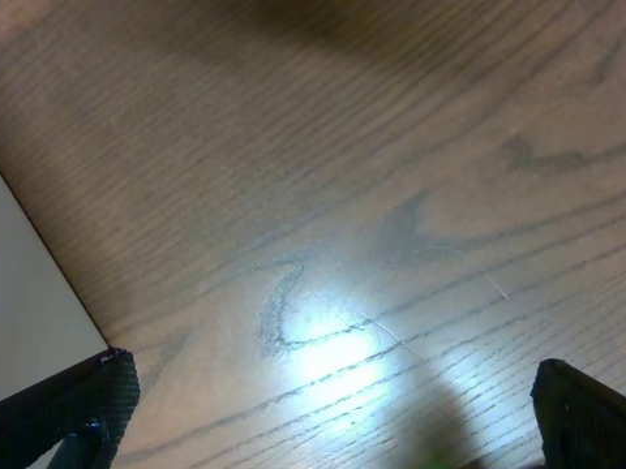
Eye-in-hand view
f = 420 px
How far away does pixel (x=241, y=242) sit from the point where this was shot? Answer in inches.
9.4 in from the camera.
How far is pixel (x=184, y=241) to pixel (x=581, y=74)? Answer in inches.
They're about 8.9 in apart.
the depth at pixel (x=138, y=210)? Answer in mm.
Its depth is about 240 mm.
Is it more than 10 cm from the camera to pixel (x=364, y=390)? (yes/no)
Yes.
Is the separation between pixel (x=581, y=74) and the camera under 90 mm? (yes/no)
No.
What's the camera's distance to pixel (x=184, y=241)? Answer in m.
The depth is 0.242 m.
